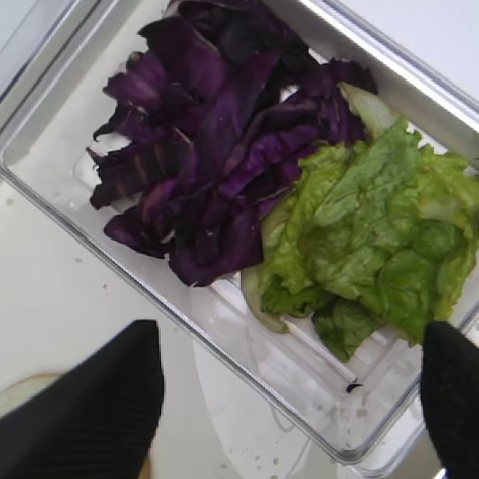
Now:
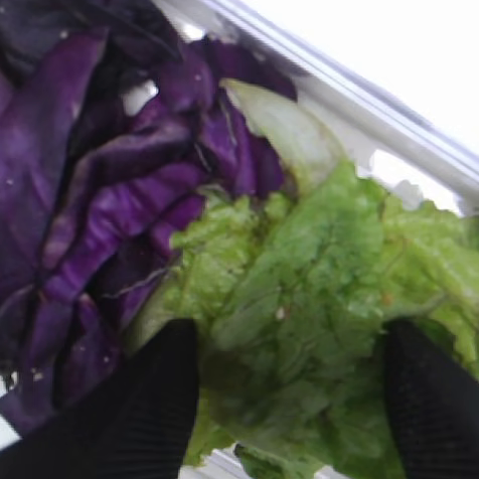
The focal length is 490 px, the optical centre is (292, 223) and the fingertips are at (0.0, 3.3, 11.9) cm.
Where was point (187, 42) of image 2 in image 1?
[320, 64]
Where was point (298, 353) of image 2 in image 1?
[365, 229]
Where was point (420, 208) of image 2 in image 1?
[444, 154]
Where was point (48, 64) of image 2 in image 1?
[248, 64]
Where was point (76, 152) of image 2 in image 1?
[256, 109]
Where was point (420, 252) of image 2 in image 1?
[442, 178]
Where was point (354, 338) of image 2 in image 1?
[399, 221]
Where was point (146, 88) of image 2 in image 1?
[290, 88]
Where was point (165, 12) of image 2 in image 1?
[308, 49]
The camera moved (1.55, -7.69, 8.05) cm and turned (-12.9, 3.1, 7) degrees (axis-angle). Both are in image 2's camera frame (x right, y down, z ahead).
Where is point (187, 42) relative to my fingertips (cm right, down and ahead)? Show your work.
In image 1: (320, 64)
Lens distortion: small
Without the rotation = (320, 64) rotated by (12.9, -3.1, -7) degrees = (266, -70)
Shift in y = -70 - 42 = -112 px
Pixels from centre = -70 - 223 = -293 px
Depth = (focal length × move down - pixels from centre × move ahead) / shift = (490 × (-7.69) - (-293) × 8.05) / (-112) = (-3768.1 - (-2358.65)) / (-112) = -1409.45 / (-112) = 12.6 cm
Right of the camera = (x - centre x) × depth / focal length = (187 - 292) × 12.6 / 490 = -2.7 cm
Down from the camera = (y - centre y) × depth / focal length = (42 - 223) × 12.6 / 490 = -4.7 cm
From the fingertips = (right, down, depth) - fingertips = (-2.7, -4.7, 12.6) - (0.0, 3.3, 11.9) = (-2.7, -8.0, 0.7) cm
Between the fingers? no
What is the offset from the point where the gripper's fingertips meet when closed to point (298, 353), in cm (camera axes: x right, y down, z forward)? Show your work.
In image 1: (365, 229)
Lens distortion: small
Without the rotation = (365, 229) rotated by (12.9, -3.1, -7) degrees = (333, 110)
Shift in y = 110 - 353 = -243 px
Pixels from centre = 110 - 223 = -113 px
Depth = (focal length × move down - pixels from centre × move ahead) / shift = (490 × (-7.69) - (-113) × 8.05) / (-243) = (-3768.1 - (-909.65)) / (-243) = -2858.45 / (-243) = 11.8 cm
Right of the camera = (x - centre x) × depth / focal length = (298 - 292) × 11.8 / 490 = 0.1 cm
Down from the camera = (y - centre y) × depth / focal length = (353 - 223) × 11.8 / 490 = 3.1 cm
From the fingertips = (right, down, depth) - fingertips = (0.1, 3.1, 11.8) - (0.0, 3.3, 11.9) = (0.1, -0.2, -0.1) cm
Between the fingers? yes
